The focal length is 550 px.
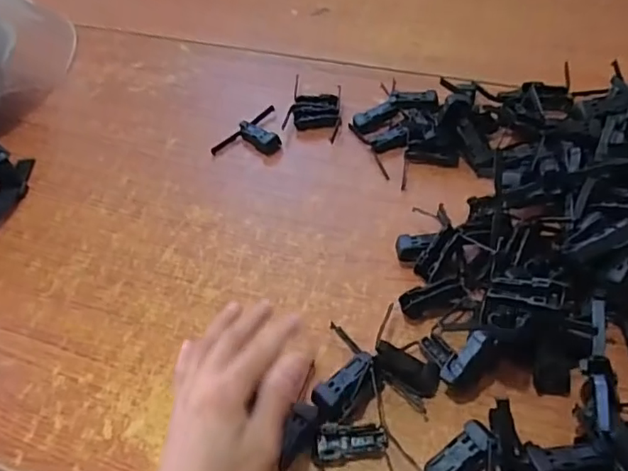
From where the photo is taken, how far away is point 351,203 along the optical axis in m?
0.493

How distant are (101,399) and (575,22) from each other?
25.06 inches

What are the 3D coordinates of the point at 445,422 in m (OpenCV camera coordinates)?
(0.087, 0.123, 0.362)

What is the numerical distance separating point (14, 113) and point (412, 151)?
433 mm

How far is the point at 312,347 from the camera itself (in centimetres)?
40.7

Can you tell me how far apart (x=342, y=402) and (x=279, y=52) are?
440 mm

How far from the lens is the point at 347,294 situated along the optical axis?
432 mm

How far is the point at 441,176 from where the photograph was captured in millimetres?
503

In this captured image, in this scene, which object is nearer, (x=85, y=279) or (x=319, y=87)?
(x=85, y=279)

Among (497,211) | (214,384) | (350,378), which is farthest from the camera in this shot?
(497,211)

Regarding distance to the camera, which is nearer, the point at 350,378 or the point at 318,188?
the point at 350,378

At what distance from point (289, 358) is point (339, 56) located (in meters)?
0.417

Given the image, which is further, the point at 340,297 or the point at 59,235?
the point at 59,235

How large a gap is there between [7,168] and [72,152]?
63 millimetres

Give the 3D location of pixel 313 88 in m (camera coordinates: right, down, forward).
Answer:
(-0.001, -0.160, 0.599)

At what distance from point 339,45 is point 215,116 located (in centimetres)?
18.1

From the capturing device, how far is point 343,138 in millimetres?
553

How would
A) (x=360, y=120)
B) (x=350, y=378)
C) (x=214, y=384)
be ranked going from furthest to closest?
1. (x=360, y=120)
2. (x=350, y=378)
3. (x=214, y=384)

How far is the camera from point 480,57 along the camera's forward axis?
0.613m

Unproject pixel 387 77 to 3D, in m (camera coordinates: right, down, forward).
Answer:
(0.080, -0.173, 0.601)

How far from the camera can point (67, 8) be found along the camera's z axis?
741 millimetres

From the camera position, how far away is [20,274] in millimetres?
471

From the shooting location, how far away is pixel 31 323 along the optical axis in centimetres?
44.0
